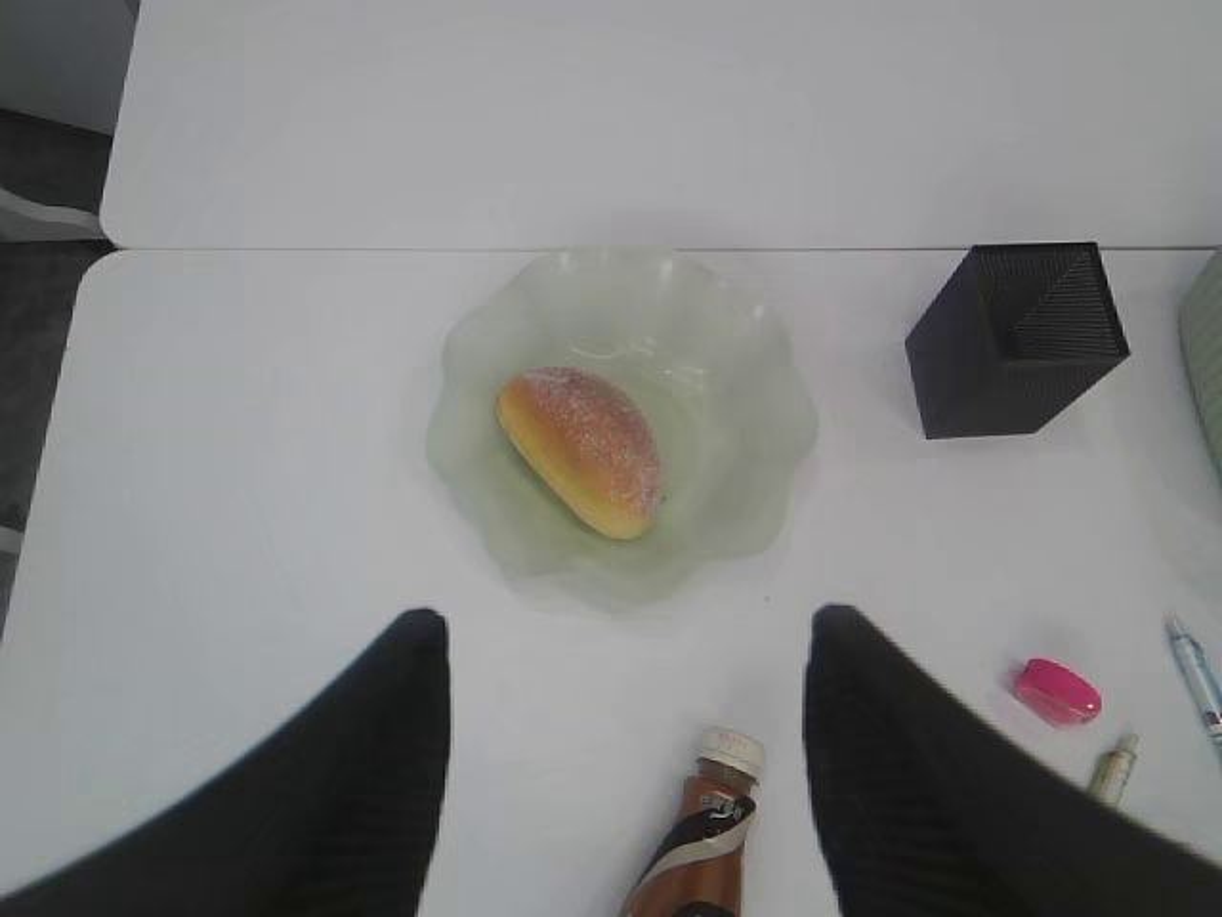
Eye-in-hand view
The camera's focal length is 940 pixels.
Measured lengthwise in real life, which is shorter, the plate at (646, 319) or the bread at (579, 430)? Return JSON.
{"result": "bread"}
With the coffee bottle at (694, 874) as the fixed target, is the plate at (646, 319) moved down or up in the image? Return JSON.
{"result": "down"}
In the image, to move the coffee bottle at (694, 874) to the bread at (579, 430), is the direction down or up? Return JSON.
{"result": "up"}
